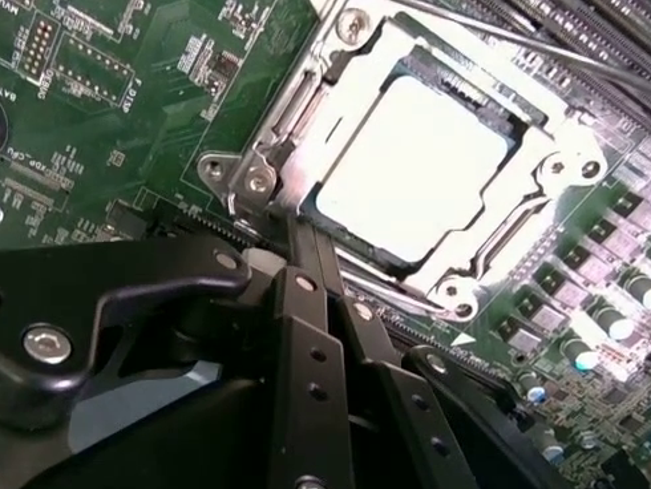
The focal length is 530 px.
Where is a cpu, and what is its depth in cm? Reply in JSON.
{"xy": [416, 165], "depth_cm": 14.3}
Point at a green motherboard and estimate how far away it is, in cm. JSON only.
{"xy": [105, 140], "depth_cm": 14.8}
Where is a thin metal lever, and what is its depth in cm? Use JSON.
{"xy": [556, 48], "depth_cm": 13.5}
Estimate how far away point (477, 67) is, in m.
0.136
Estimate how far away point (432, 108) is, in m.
0.136
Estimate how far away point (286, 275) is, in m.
0.116
